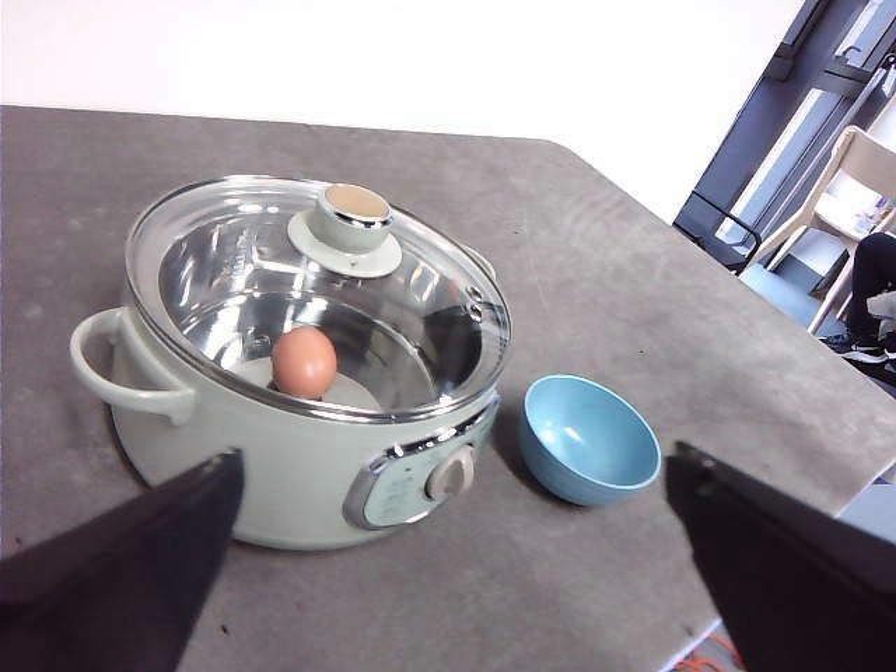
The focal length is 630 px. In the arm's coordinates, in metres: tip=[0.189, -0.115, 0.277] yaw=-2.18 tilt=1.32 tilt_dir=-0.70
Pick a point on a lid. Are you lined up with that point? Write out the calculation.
Lid: pixel (241, 259)
Spot straight below the gripper: below the picture
Error right in the picture ≈ -0.107 m
Error up in the picture ≈ 0.300 m
Picture right, in the arm's axes = (cos(yaw), sin(yaw)) = (cos(-2.18), sin(-2.18)) = (-0.572, -0.820)
Picture up, in the arm's axes = (-sin(yaw), cos(yaw)) = (0.820, -0.572)
Move = error right · picture right + error up · picture up = -0.107 · (-0.572, -0.820) + 0.300 · (0.820, -0.572) = (0.307, -0.084) m
Goal = tip + move = (0.189, -0.115) + (0.307, -0.084) = (0.496, -0.199) m
Length of the move = √(0.307² + (-0.084)²) = 0.318 m
Lined up (within 0.02 m)? 0.318 ≥ 0.02, so no
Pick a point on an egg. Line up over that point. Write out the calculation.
Egg: pixel (303, 357)
Spot straight below the gripper: below the picture
Error right in the picture ≈ -0.048 m
Error up in the picture ≈ 0.238 m
Picture right, in the arm's axes = (cos(yaw), sin(yaw)) = (cos(-2.18), sin(-2.18)) = (-0.572, -0.820)
Picture up, in the arm's axes = (-sin(yaw), cos(yaw)) = (0.820, -0.572)
Move = error right · picture right + error up · picture up = -0.048 · (-0.572, -0.820) + 0.238 · (0.820, -0.572) = (0.223, -0.097) m
Goal = tip + move = (0.189, -0.115) + (0.223, -0.097) = (0.412, -0.212) m
Length of the move = √(0.223² + (-0.097)²) = 0.243 m
Lined up before moving (within 0.02 m)? 0.243 ≥ 0.02, so no
